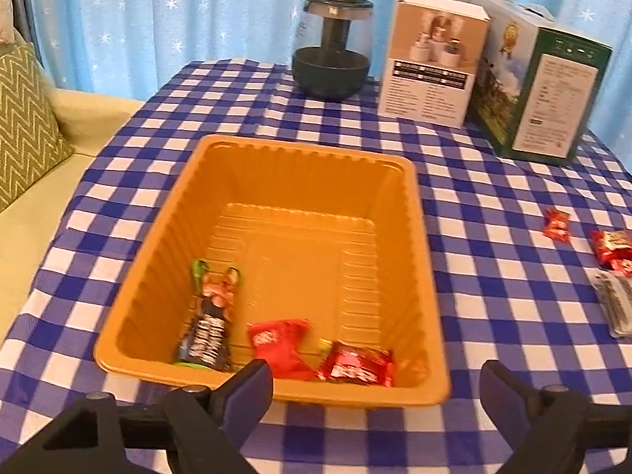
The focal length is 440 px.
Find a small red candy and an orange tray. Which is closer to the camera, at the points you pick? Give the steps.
Small red candy: pixel (344, 365), depth: about 29.4 cm
Orange tray: pixel (321, 230), depth: about 43.1 cm
Comparison: 29.4 < 43.1
Answer: small red candy
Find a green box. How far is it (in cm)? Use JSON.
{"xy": [539, 80], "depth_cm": 53.0}
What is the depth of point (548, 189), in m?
0.56
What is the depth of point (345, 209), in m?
0.45
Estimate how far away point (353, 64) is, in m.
0.64
